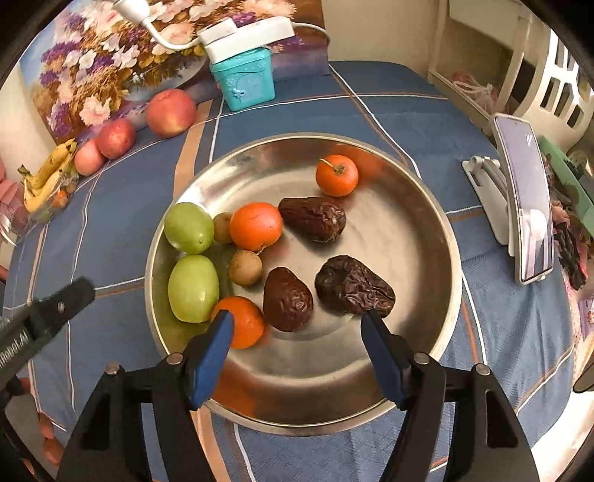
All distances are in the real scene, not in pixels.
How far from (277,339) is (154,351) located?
4.32 inches

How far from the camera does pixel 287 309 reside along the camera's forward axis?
0.131m

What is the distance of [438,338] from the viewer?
0.110 metres

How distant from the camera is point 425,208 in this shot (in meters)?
0.151

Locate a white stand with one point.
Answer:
(489,196)

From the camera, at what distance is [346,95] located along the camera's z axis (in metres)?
0.263

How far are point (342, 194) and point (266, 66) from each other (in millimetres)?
217

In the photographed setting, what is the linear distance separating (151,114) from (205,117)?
0.085m

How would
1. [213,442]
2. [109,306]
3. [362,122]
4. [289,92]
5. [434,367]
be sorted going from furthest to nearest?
[289,92] > [362,122] > [109,306] > [213,442] > [434,367]

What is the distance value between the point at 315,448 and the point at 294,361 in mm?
70

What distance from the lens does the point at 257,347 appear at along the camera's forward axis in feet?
0.493

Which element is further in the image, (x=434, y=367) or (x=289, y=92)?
(x=289, y=92)

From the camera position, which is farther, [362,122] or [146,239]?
[362,122]

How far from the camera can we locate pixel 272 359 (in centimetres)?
14.6

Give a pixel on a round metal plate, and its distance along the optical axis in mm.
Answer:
(415, 230), 160 mm

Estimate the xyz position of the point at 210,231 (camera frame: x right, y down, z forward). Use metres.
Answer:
(-0.059, -0.016, 0.149)

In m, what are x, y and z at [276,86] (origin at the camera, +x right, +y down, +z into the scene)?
(-0.032, -0.270, 0.293)

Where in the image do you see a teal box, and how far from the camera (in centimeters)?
(246, 83), 23.6 centimeters

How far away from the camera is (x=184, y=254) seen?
0.176 m

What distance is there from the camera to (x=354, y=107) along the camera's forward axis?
24.8 centimetres

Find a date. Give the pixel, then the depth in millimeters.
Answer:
(287, 304), 132 millimeters
